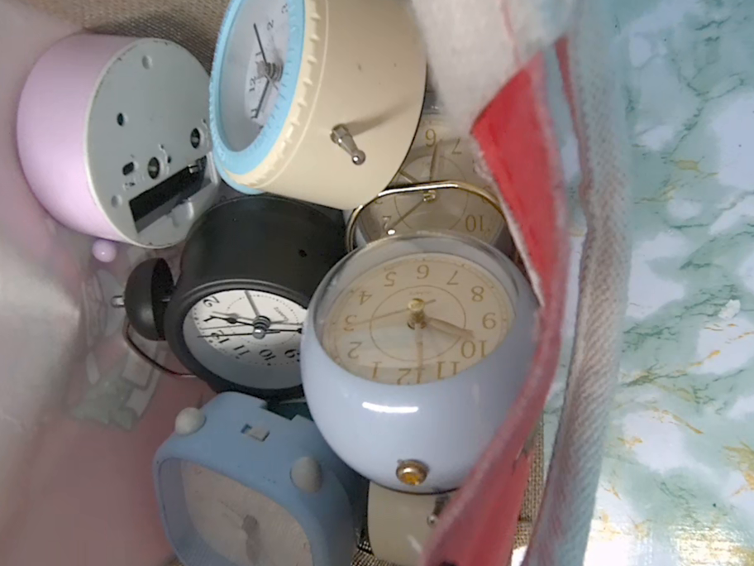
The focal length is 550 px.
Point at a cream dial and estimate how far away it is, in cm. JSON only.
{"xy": [417, 321], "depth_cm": 18.8}
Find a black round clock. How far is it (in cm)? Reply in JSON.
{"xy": [263, 248], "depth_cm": 22.1}
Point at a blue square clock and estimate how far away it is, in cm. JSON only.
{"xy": [257, 493], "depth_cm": 21.5}
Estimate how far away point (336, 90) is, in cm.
18.7
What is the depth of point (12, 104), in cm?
21.3
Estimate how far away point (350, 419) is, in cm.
17.8
